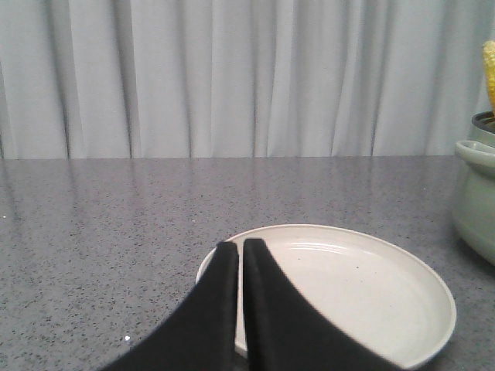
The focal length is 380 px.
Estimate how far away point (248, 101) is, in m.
0.745
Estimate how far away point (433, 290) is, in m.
0.301
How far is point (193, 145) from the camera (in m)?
0.776
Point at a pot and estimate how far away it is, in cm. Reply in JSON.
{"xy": [473, 209], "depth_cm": 36.2}
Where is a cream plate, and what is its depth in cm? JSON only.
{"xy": [372, 287], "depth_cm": 32.8}
